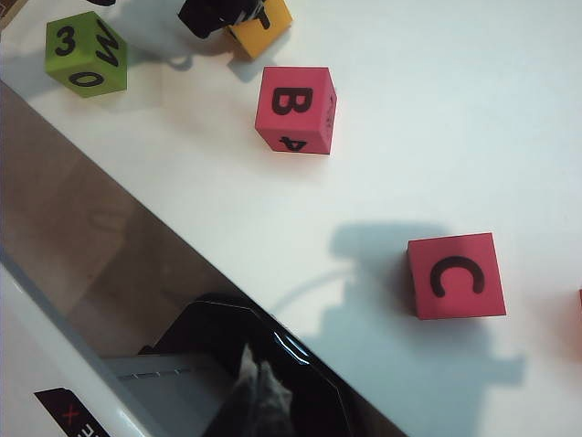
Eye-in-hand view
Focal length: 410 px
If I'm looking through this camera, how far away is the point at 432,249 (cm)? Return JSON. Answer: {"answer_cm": 26.6}
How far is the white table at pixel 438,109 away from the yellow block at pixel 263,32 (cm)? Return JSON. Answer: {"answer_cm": 16.2}
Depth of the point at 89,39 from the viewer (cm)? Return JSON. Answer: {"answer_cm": 36.9}
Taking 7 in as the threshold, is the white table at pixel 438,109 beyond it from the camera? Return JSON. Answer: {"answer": true}
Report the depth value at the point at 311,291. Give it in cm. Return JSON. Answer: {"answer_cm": 33.0}
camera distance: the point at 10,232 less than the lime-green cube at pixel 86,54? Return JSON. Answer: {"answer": false}
